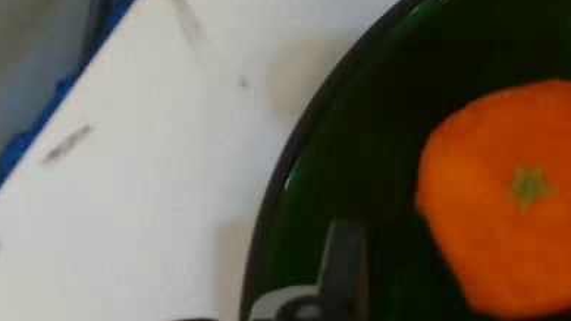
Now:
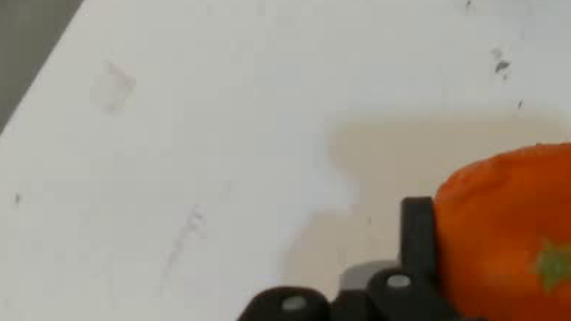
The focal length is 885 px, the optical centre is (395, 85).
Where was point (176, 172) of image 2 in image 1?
out of view
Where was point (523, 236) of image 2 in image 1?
moved
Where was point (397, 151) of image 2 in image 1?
out of view
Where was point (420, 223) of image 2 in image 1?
on the gripper
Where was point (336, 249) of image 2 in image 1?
out of view
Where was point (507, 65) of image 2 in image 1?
out of view
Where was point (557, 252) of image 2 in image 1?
moved
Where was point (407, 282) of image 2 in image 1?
on the gripper
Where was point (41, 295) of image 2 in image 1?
out of view
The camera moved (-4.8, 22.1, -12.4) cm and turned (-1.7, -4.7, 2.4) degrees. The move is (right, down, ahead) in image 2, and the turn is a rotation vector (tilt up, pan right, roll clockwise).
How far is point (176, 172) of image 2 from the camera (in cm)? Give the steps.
Match in image 1: out of view, so can't triangulate
Estimated depth ≈ 38.8 cm
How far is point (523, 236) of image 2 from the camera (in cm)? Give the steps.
Match in image 1: it moved, so can't triangulate
Estimated depth ≈ 15.8 cm
